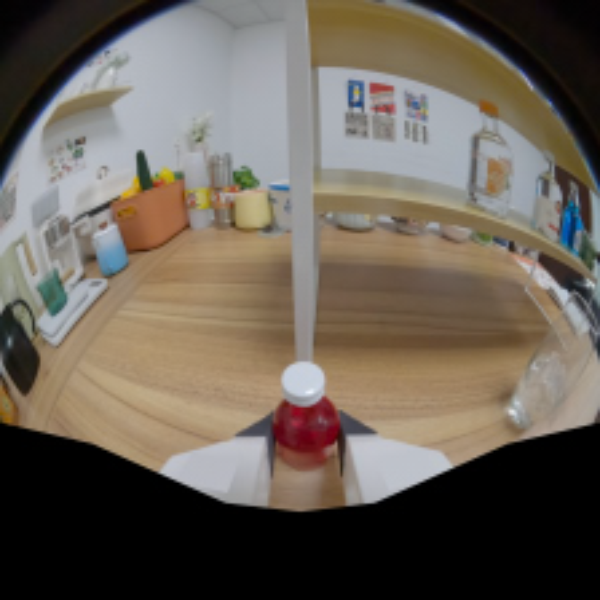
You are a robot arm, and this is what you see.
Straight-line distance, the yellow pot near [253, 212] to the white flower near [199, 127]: 94.9 centimetres.
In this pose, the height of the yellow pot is 9.2 centimetres.
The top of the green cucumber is 24.8 centimetres above the counter.
